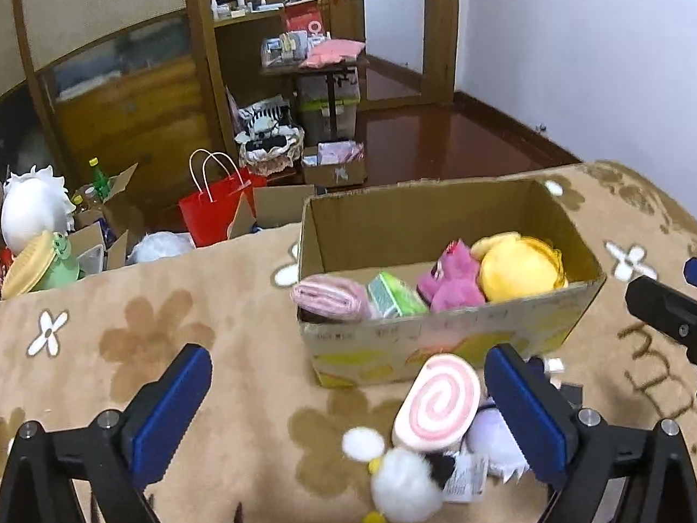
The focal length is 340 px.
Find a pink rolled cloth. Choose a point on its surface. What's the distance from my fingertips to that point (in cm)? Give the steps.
Where the fingertips would meet: at (348, 339), depth: about 13.1 cm
Pink rolled cloth: at (329, 298), depth: about 19.5 cm
Ahead = object depth - fingertip depth = 19.5 - 13.1 = 6.4 cm
Right of the fingertips: about -1.1 cm
Down from the fingertips: about -0.8 cm
Straight-line distance = sqrt(ahead^2 + right^2 + down^2) = sqrt(6.4^2 + (-1.1)^2 + (-0.8)^2) = 6.5 cm
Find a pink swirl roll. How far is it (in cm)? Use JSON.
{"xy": [437, 405], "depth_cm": 21.7}
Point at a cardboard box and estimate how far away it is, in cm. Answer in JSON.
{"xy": [454, 331], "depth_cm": 22.7}
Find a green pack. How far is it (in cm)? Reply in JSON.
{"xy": [397, 298], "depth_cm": 28.2}
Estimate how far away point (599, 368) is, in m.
0.257
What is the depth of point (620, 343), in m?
0.269
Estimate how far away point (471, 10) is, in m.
1.598
